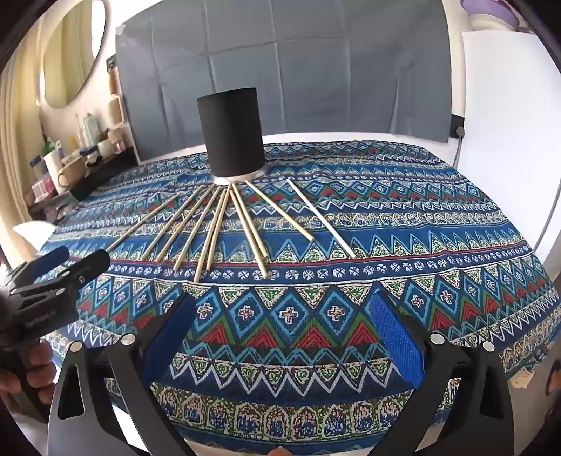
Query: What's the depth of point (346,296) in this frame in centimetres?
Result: 17.0 centimeters
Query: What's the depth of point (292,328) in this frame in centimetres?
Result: 15.1 centimeters
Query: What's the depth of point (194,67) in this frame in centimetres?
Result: 48.6 centimeters
